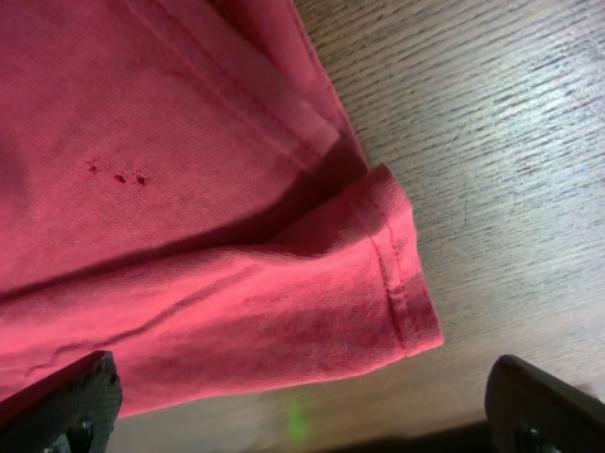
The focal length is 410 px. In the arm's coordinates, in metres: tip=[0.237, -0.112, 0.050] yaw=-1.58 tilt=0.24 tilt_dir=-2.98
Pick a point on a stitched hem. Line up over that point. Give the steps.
Stitched hem: at (403, 283)
Spot straight below the gripper: (297, 244)
Error right in the image ≈ 0.036 m
Error up in the image ≈ -0.019 m
Image right, in the arm's axes = (cos(yaw), sin(yaw)) = (cos(-1.58), sin(-1.58)) = (-0.009, -1.000)
Image up, in the arm's axes = (-sin(yaw), cos(yaw)) = (1.000, -0.009)
Move = error right × image right + error up × image up = 0.036 × (-0.009, -1.000) + (-0.019) × (1.000, -0.009) = (-0.019, -0.036) m
Goal = tip + move = (0.237, -0.112) + (-0.019, -0.036) = (0.218, -0.148) m
Length of the move = √((-0.019)² + (-0.036)²) = 0.041 m
Already lined up (within 0.02 m)? 0.041 ≥ 0.02, so no
